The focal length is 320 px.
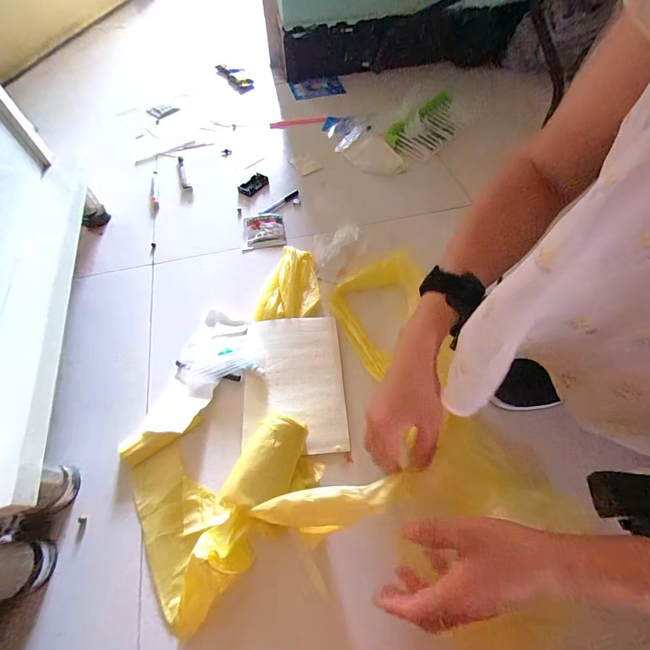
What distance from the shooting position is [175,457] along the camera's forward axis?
376mm

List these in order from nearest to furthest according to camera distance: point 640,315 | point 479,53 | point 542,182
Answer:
1. point 640,315
2. point 542,182
3. point 479,53

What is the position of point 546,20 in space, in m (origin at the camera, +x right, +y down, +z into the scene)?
(0.507, -0.698, 0.738)

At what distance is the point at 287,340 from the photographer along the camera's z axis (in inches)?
17.75

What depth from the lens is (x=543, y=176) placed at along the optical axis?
0.282m

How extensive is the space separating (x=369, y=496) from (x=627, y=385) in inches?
8.40

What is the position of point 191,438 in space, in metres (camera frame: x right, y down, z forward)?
(-0.161, 0.136, 0.388)

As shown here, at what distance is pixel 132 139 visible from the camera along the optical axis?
74.8 centimetres

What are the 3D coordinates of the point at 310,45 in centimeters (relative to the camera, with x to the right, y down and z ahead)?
(-3.7, -73.1, 84.3)

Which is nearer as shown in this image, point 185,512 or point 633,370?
point 633,370

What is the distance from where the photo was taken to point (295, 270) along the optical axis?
0.500 meters

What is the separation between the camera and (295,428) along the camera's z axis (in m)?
0.357

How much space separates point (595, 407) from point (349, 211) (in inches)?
19.06

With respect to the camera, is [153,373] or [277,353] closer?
[277,353]

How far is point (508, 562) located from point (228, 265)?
1.750 ft

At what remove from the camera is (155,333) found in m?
0.586

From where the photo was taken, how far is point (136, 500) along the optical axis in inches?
13.92

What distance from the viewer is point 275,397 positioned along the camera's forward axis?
41.4 centimetres

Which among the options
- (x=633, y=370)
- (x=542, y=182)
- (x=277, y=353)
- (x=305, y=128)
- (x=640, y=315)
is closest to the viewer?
(x=640, y=315)

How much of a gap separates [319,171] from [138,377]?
0.540 m

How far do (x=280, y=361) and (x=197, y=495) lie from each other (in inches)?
7.05

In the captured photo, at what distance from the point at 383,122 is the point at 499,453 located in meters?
0.692

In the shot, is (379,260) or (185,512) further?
(379,260)
